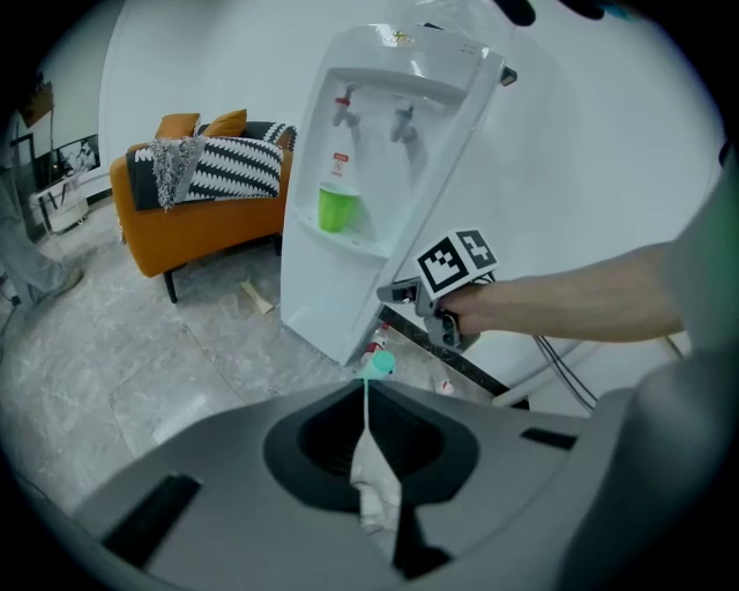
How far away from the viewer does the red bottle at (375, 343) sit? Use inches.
Roughly 25.9 in

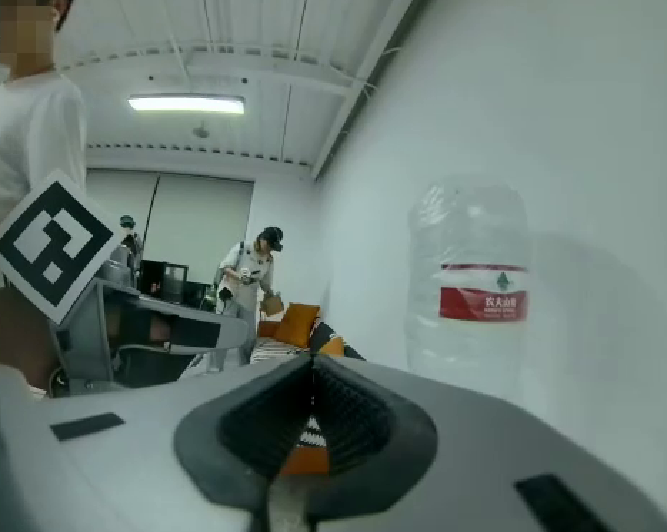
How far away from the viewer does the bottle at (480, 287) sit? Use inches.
Roughly 13.3 in

